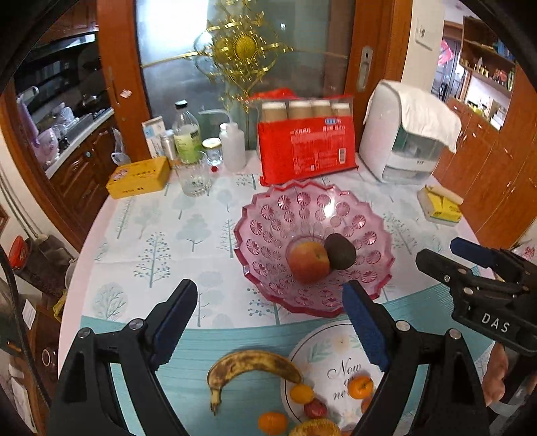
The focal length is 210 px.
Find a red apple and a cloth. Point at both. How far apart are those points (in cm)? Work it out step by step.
Red apple: pixel (308, 259), depth ~ 31.2 cm
Cloth: pixel (426, 117), depth ~ 35.1 cm
Gap across the image ~ 47.4 cm
Depth gap = 35.1 - 31.2 = 3.9 cm
Straight-line distance = sqrt(gap across the image**2 + depth gap**2) = sqrt(47.4**2 + 3.9**2) = 47.6 cm
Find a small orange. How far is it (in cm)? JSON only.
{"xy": [360, 386], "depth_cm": 20.8}
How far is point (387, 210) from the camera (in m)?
0.47
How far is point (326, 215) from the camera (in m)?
0.42
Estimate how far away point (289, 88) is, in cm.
51.0
